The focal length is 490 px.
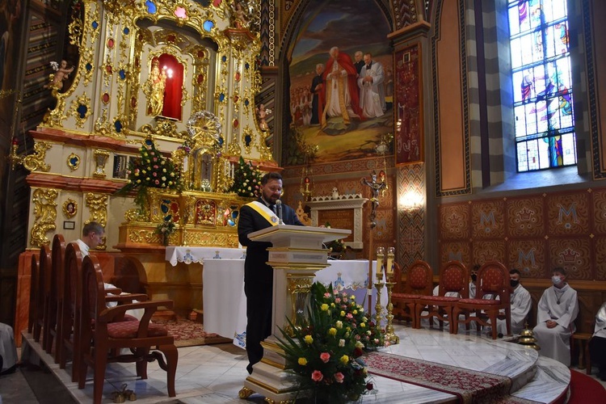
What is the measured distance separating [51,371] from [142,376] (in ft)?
2.58

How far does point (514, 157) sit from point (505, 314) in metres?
4.24

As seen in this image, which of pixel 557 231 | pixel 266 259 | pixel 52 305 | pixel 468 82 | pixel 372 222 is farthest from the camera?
pixel 468 82

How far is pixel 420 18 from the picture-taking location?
34.0ft

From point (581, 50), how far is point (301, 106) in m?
6.22

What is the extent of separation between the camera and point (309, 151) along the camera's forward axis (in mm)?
11969

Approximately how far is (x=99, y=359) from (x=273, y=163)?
8.00 m

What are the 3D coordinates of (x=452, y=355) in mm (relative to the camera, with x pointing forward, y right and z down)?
(5426, 1661, 1706)

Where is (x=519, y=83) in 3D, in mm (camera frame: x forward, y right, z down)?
(10180, 4536, -2475)

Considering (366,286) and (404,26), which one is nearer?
(366,286)

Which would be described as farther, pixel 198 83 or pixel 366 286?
pixel 198 83

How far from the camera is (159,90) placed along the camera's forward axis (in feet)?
32.8

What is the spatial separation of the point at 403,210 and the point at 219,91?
470cm

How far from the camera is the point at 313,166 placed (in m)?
11.9

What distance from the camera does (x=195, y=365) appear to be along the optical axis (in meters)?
4.78

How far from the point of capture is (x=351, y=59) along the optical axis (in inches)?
456

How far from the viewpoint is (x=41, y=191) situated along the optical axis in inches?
318

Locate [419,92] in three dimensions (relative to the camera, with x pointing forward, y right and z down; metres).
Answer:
(10.22, 2.45, -2.30)

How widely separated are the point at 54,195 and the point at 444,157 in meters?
7.37

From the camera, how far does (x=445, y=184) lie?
32.7 ft

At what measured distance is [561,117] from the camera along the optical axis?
9391 mm

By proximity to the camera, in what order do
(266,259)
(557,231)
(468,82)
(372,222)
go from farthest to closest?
(468,82) > (557,231) > (372,222) > (266,259)

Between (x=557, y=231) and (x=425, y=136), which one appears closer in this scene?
(x=557, y=231)
